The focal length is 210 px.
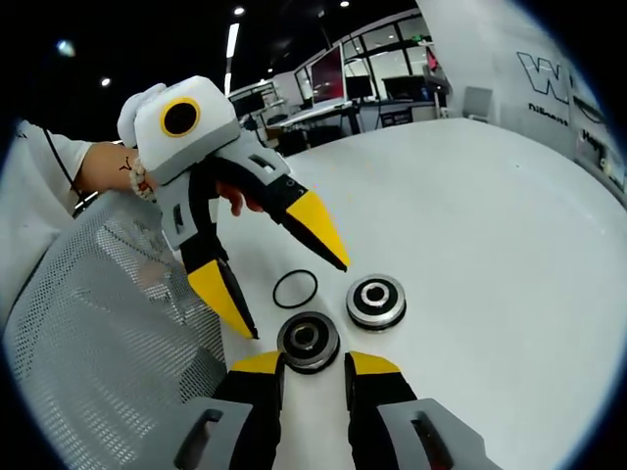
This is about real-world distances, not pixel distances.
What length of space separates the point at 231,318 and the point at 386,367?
8.1 cm

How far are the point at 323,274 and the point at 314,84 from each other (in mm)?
912

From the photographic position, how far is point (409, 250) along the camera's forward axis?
184 mm

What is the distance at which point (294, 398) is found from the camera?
11.2cm

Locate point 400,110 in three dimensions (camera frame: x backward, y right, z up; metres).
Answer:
(-1.639, 0.868, 1.442)

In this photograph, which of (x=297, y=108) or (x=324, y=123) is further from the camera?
(x=297, y=108)

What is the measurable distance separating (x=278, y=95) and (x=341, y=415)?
562.7 cm

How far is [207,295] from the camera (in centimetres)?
10.1

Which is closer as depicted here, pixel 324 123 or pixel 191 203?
pixel 191 203

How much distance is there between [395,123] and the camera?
5.671 ft

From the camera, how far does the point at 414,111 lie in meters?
1.653

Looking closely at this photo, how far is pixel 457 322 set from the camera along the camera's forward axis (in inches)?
4.68

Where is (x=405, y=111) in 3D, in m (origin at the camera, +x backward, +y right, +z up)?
(-1.649, 0.930, 1.450)

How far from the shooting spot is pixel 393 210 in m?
0.238

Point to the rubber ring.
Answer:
(295, 288)

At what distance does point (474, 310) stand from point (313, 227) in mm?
136

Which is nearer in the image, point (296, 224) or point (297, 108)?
point (296, 224)

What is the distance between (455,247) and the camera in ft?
0.554
